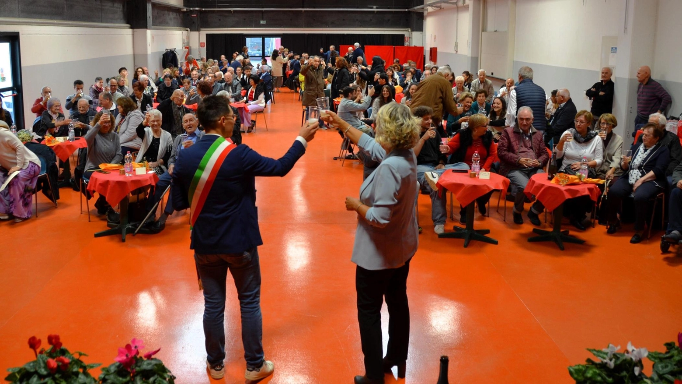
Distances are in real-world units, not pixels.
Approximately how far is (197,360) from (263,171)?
1.30 m

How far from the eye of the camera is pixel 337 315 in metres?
4.20

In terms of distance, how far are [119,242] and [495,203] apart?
4.17 metres

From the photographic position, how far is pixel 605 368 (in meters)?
2.21

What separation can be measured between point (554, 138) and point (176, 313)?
227 inches

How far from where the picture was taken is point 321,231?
611 cm

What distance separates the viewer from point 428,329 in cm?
402

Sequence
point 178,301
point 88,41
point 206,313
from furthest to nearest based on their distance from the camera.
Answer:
point 88,41
point 178,301
point 206,313

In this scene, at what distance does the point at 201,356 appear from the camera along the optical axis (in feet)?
12.0

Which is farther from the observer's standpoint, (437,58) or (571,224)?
(437,58)

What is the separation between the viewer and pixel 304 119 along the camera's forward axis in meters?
14.2

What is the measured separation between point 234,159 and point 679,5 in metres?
6.75

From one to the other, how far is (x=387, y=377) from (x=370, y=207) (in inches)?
40.8

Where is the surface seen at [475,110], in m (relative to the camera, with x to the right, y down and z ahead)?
(1.92, -1.16, 8.78)

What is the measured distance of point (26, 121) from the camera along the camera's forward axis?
11.4 m

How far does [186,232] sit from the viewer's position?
6.06 meters

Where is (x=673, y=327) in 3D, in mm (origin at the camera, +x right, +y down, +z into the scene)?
(2200, 895, 4066)

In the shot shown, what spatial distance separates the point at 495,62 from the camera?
1490 centimetres

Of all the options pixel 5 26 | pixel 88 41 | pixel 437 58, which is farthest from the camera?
pixel 437 58

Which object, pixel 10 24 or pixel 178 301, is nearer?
pixel 178 301

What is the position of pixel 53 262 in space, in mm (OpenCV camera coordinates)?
(-2425, 598, 5199)

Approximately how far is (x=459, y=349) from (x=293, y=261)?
1.93 metres

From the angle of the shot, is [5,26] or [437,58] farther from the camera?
[437,58]
